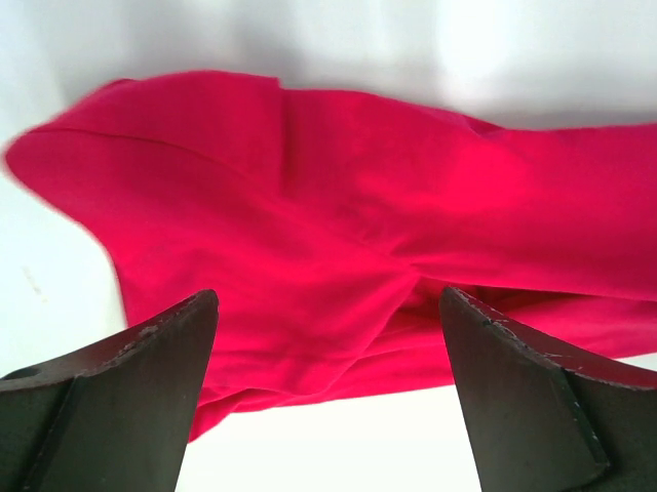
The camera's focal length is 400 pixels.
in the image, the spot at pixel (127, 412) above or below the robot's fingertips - below
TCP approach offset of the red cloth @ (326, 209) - 57 mm
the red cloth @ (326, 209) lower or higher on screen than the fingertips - higher
